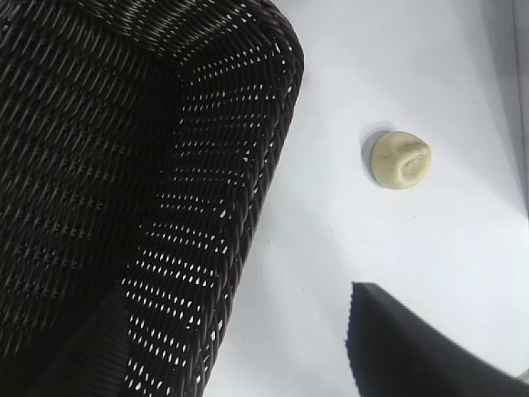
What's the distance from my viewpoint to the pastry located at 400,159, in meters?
The pastry located at 400,159 sits about 0.420 m away.
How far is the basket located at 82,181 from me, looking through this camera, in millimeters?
Depth: 305 mm.
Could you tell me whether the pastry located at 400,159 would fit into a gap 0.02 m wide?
No
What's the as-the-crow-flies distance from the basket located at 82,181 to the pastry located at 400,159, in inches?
About 10.6 in.
